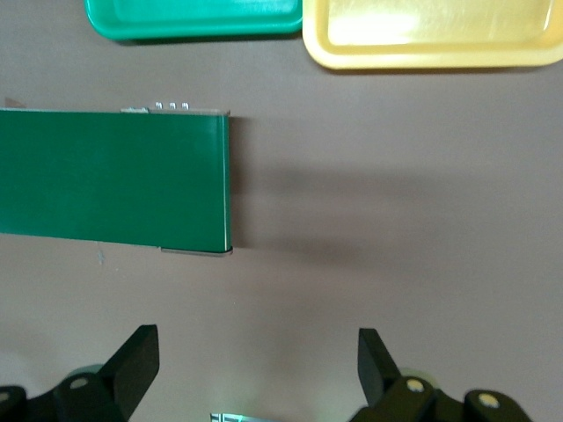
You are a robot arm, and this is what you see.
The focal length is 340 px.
How far does the camera sit from the yellow tray located at 431,30? Reply in plain English.
The yellow tray located at 431,30 lies at roughly 349 millimeters from the camera.
Of pixel 282,399 and pixel 359,235, which has the smaller depth? Reply in plain English.
Depth-wise, of pixel 282,399 and pixel 359,235, the nearer is pixel 359,235.
What depth does the camera see the long dark green conveyor belt located at 115,176 at? Reply in plain English.
The long dark green conveyor belt located at 115,176 appears at a camera distance of 374 millimeters.
Pixel 490,271 — depth? Reply in plain English.
The camera's distance to pixel 490,271 comes out to 420 millimeters.
Range to pixel 164,70? Reply in plain English.
Seen from the camera, pixel 164,70 lies at a depth of 401 millimeters.
